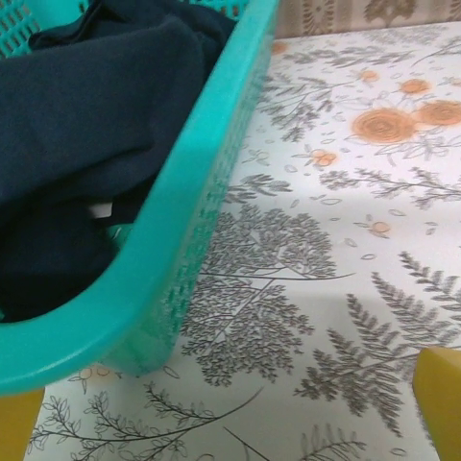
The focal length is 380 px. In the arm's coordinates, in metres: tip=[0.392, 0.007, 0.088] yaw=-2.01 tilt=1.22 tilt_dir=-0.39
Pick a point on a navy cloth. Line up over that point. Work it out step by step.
Navy cloth: at (19, 139)
Where the gripper would land: (255, 444)
Gap right in the picture ≈ -0.074 m
Gap up in the picture ≈ 0.082 m
Picture right, in the arm's axes = (cos(yaw), sin(yaw)) = (cos(-2.01), sin(-2.01)) = (-0.425, -0.905)
Picture up, in the arm's axes = (-sin(yaw), cos(yaw)) = (0.905, -0.425)
Move = gap right × picture right + gap up × picture up = -0.074 × (-0.425, -0.905) + 0.082 × (0.905, -0.425) = (0.106, 0.032) m
Target = tip + move = (0.392, 0.007) + (0.106, 0.032) = (0.498, 0.039) m
Distance to move = √(0.106² + 0.032²) = 0.111 m
Lined up already (within 0.02 m)? 0.111 ≥ 0.02, so no
